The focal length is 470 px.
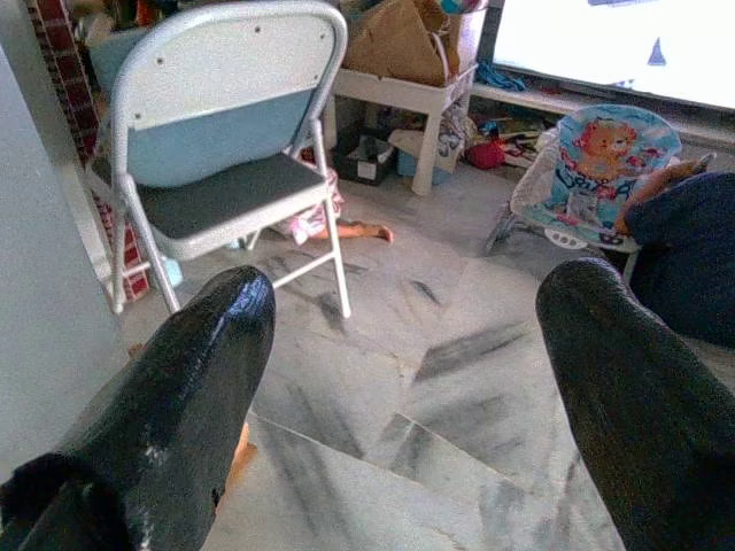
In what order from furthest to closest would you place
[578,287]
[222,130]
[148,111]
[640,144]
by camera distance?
[640,144] > [222,130] > [148,111] > [578,287]

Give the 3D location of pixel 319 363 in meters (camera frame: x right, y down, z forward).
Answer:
(-0.112, 0.211, 1.084)

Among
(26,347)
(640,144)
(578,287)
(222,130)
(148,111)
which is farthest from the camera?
(640,144)

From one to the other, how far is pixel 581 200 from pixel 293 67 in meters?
1.06

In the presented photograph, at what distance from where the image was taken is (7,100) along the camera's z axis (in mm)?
454

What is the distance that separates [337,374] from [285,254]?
483mm

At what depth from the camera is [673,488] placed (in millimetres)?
63

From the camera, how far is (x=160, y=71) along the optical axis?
61.8 centimetres

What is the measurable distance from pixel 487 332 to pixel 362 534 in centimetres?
59.0

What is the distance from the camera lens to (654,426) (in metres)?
0.07

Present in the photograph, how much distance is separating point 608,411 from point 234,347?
0.206ft

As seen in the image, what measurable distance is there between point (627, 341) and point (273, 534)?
2.856 ft

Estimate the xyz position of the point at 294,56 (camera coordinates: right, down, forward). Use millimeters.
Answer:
(-123, -365, 779)

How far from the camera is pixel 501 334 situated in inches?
47.10

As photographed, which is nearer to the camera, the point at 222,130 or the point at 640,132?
the point at 222,130

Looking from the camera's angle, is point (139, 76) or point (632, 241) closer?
point (139, 76)

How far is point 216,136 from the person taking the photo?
83.0 cm

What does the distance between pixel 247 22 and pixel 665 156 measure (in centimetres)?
134.6

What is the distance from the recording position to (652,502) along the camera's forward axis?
2.62 inches

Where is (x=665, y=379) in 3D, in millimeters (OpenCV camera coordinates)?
(42, 15, 66)

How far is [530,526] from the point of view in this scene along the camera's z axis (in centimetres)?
83.5

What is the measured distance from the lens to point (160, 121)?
0.69 meters
